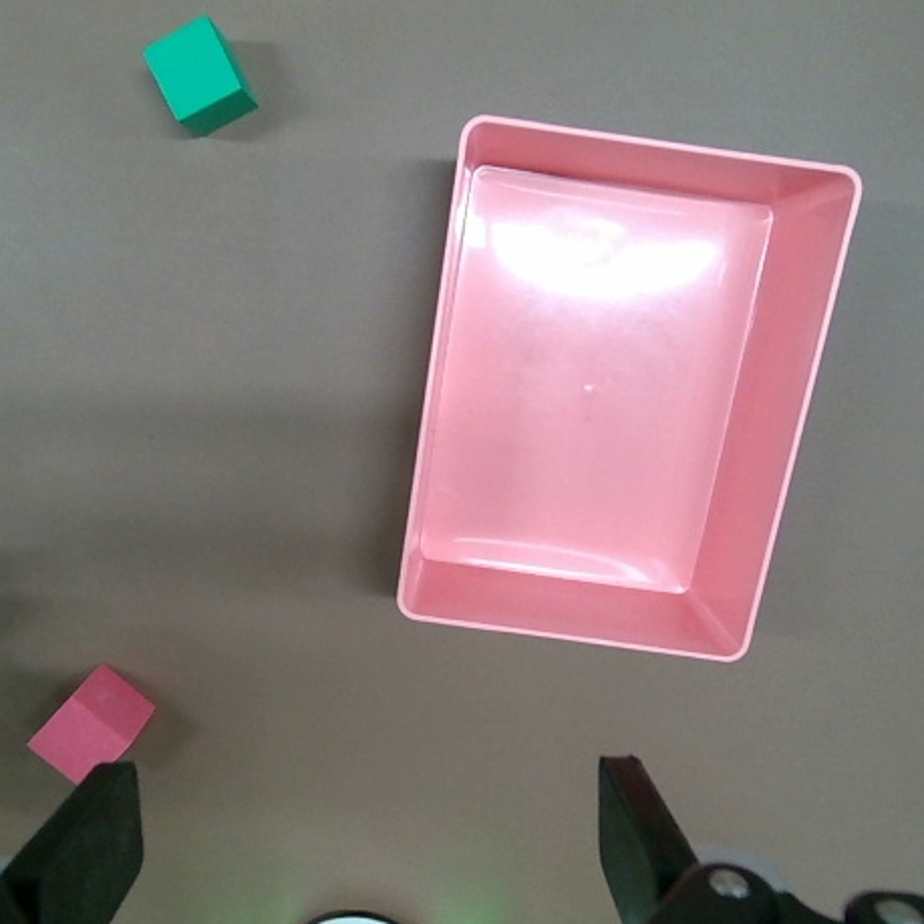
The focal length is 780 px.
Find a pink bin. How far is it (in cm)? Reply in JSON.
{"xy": [639, 292], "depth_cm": 57.2}
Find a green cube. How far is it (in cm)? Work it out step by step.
Position in the image: (196, 69)
Endpoints: (165, 96), (236, 58)
Size in pixels = √((236 − 165)² + (96 − 58)²) = 81 px
Physical size ≈ 5.3 cm
Distance = focal length × physical size / size in pixels = 780 × 5.3 / 81 = 51.0 cm
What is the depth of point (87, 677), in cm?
65.5
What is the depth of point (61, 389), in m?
0.607
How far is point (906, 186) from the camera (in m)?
0.550
